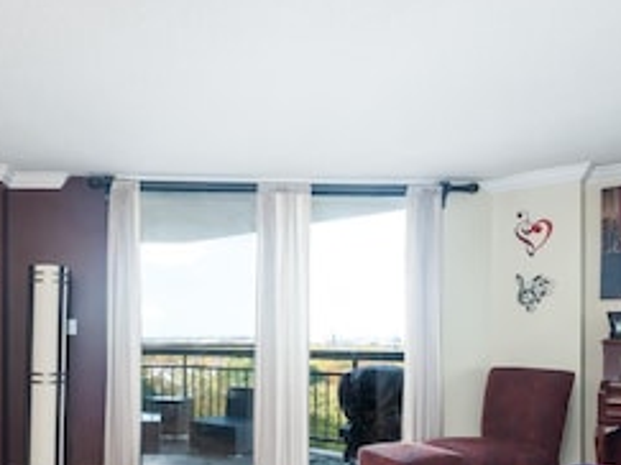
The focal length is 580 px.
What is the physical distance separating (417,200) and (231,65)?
2.44m

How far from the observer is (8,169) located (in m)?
3.96

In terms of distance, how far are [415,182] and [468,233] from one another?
0.59 metres

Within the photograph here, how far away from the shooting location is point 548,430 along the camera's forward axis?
161 inches

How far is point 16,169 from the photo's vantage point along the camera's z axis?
403 centimetres

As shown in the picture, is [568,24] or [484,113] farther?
[484,113]

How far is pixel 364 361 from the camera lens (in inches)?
190

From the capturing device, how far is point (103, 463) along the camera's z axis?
3.91m

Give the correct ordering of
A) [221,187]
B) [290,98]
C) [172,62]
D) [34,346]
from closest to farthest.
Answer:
[172,62]
[290,98]
[34,346]
[221,187]

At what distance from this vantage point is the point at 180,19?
7.55 feet

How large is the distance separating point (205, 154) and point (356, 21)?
1717 mm

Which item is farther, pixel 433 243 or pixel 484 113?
pixel 433 243

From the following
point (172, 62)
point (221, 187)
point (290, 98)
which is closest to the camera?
point (172, 62)

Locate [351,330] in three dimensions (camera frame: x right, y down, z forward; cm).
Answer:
(28, 82, 474)

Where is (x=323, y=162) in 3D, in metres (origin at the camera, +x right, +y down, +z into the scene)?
(0.03, -0.43, 4.24)

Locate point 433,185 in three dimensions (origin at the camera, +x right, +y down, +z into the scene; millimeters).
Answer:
(844, -287, 4861)

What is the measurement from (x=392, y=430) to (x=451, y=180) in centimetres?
197

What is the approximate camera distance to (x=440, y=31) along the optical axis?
2.61 m

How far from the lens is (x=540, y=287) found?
187 inches

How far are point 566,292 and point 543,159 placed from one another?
970 mm

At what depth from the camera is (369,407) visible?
4.69 metres

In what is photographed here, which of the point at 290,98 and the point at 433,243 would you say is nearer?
the point at 290,98

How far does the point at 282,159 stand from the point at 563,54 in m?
1.74
